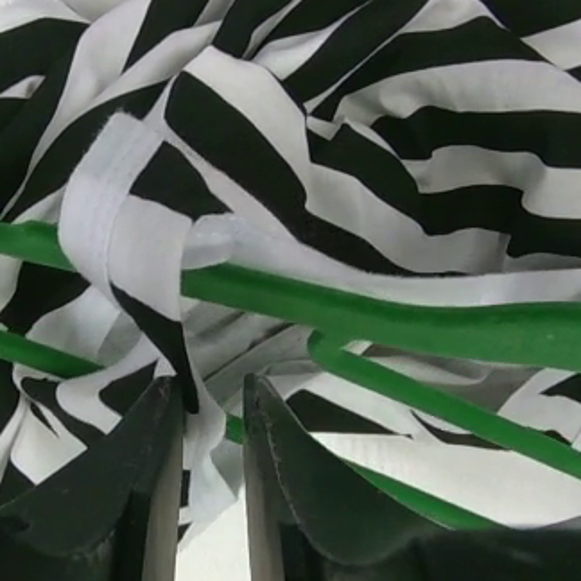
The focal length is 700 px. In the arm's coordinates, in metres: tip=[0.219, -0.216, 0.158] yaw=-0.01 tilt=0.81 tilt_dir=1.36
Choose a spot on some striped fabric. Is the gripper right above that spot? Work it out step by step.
Striped fabric: at (395, 95)
Going straight down, the gripper lands at: (143, 321)
Offset right in the image: about 0.095 m
Offset up in the image: about 0.088 m
Image right, in the arm's axes = (cos(yaw), sin(yaw)) = (cos(-0.01), sin(-0.01)) = (1.000, -0.010)
Image up, in the arm's axes = (-sin(yaw), cos(yaw)) = (0.010, 1.000)
Move = offset right * image right + offset up * image up = 0.095 * (1.000, -0.010) + 0.088 * (0.010, 1.000) = (0.096, 0.087) m
New position = tip + move = (0.219, -0.216) + (0.096, 0.087) = (0.315, -0.129) m
Distance to move = sqrt(0.096^2 + 0.087^2) = 0.130 m
Lined up (within 0.02 m)? 0.130 >= 0.02, so no
